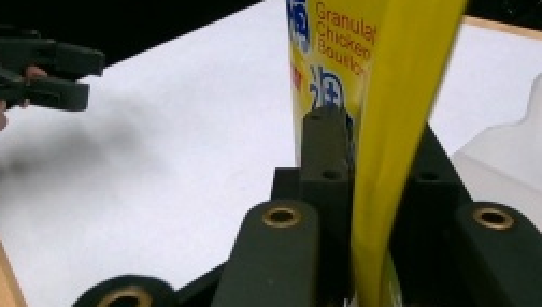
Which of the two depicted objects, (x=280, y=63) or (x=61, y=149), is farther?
(x=280, y=63)

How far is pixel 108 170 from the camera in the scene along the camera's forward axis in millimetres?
432

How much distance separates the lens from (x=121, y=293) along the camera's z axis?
0.064 metres

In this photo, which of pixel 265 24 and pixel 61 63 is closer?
pixel 61 63

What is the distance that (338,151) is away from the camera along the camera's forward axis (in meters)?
0.088

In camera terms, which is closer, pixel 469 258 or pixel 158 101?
pixel 469 258

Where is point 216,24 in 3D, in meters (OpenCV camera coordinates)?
(-0.078, -0.188, 0.680)

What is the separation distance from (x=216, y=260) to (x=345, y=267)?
0.806 feet

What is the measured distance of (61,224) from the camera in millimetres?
386

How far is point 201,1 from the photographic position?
46.03 inches

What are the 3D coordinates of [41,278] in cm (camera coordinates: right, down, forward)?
(-15.6, 8.5, 34.4)

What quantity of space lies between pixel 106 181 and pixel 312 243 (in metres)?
0.383

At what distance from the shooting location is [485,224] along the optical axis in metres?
0.069

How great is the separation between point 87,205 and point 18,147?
6.27 inches

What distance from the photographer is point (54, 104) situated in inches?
14.72

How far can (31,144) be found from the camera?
0.502m

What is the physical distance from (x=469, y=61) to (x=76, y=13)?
2.968ft

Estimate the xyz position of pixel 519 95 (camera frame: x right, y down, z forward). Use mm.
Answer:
(216, -50, 383)

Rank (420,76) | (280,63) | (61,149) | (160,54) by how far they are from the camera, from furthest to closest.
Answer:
(160,54) → (280,63) → (61,149) → (420,76)

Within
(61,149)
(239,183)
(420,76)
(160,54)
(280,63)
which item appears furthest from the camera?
(160,54)

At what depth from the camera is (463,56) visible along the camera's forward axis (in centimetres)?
45.7

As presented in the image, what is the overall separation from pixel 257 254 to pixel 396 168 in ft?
0.074

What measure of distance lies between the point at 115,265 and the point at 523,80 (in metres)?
0.371
